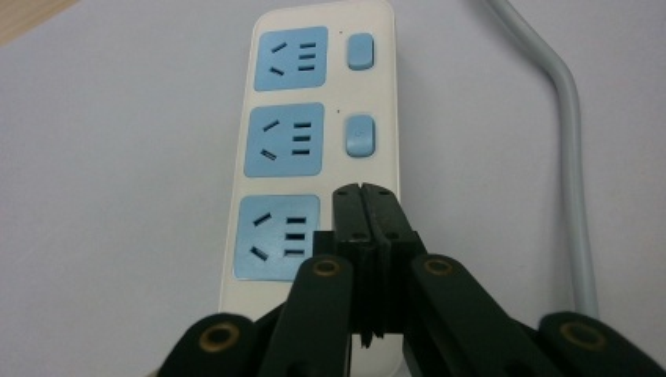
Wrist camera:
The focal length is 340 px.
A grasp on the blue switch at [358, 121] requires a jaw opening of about 1.2 cm.
